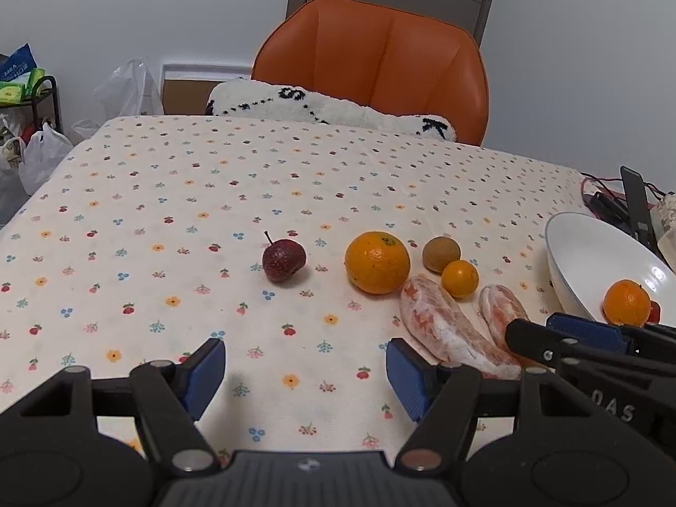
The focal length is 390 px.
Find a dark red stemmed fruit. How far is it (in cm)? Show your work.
Position in the image: (283, 256)
Endpoints: (281, 282), (286, 239)
Apparent size = √((286 − 281)² + (282 − 239)²) = 43 px
Real size ≈ 2.5 cm
Depth = focal length × real size ÷ apparent size = 390 × 2.5 ÷ 43 = 22.7 cm
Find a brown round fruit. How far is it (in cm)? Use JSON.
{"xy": [441, 251], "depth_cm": 25.7}
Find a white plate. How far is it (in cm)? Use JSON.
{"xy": [589, 254], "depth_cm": 30.2}
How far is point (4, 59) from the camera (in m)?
1.148
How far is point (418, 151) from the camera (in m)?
0.448
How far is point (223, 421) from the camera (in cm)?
16.1
